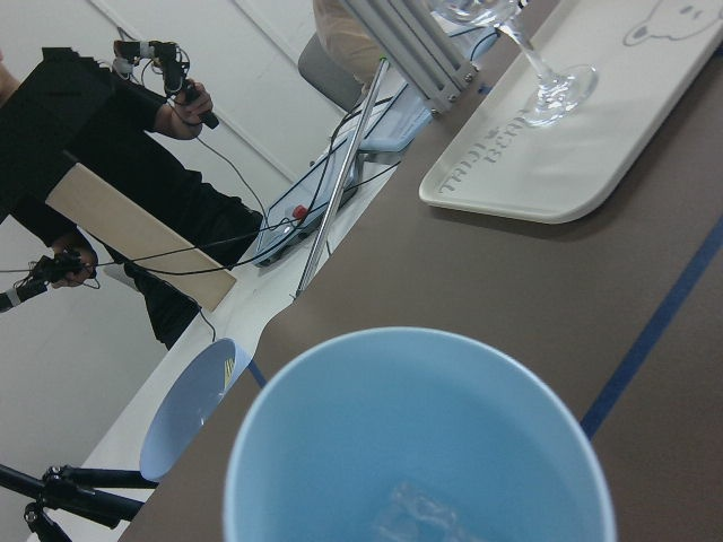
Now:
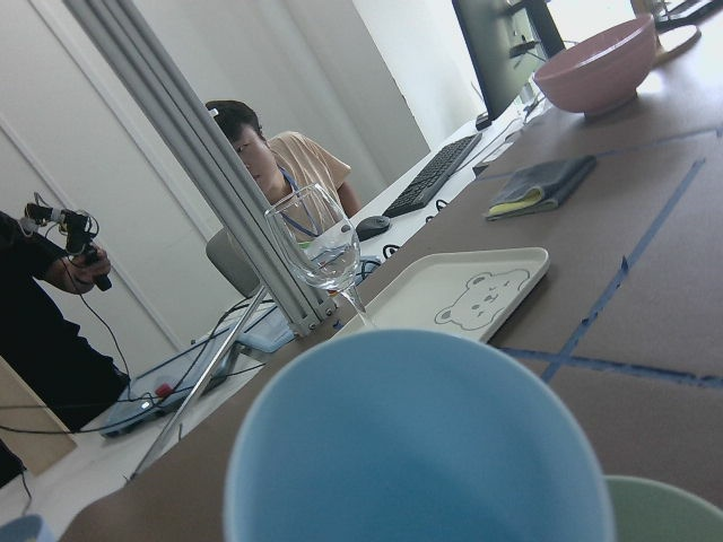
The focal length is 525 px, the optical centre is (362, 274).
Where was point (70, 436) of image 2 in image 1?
[228, 272]
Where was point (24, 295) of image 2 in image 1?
[143, 152]
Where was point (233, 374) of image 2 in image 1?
[363, 182]
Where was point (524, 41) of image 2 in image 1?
out of view
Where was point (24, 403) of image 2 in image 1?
[177, 248]
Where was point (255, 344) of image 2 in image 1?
[381, 147]
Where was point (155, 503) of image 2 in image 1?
[333, 307]
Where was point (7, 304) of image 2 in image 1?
[131, 163]
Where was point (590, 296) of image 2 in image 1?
out of view
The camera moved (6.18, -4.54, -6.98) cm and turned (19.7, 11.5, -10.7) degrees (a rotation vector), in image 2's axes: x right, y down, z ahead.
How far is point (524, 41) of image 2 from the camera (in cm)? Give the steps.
Same point in image 1: out of view, so can't triangulate
Depth ≈ 122.2 cm
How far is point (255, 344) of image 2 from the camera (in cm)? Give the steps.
Same point in image 1: (381, 147)
Lens distortion: small
Corrected for the turn = (381, 147) rotated by (-19.7, -11.5, 10.7) degrees = (281, 325)
Disparity in x = 281 - 255 = 26 px
Pixels from centre = 281 - 362 = -81 px
Depth = (focal length × move right - pixels from centre × move ahead) / disparity = (525 × 6.18 - (-81) × (-6.98)) / 26 = (3244.5 - 565.38) / 26 = 2679.12 / 26 = 103.0 cm
